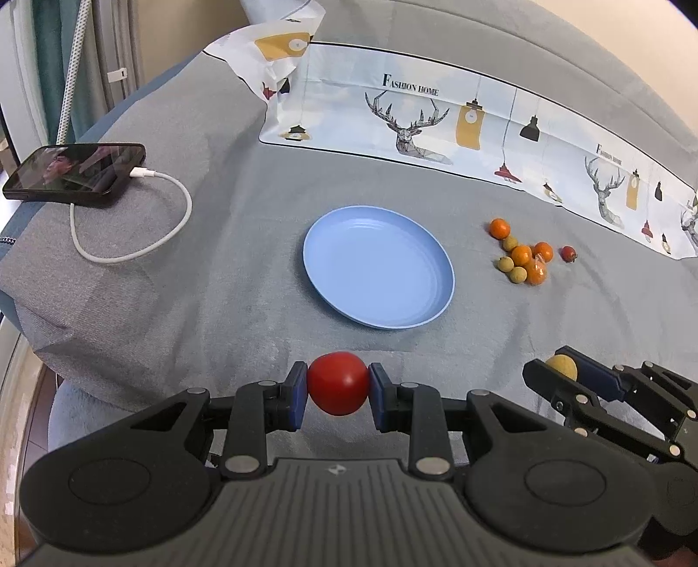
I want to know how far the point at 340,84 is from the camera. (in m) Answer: Approx. 0.597 metres
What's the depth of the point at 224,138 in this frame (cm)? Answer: Approx. 36.5 centimetres
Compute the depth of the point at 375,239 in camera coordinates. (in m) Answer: Approx. 0.446 metres
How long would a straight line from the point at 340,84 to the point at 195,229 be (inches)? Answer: Approx. 19.4 inches
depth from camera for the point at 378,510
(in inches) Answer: Approx. 1.9 inches
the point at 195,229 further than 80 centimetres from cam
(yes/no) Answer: No
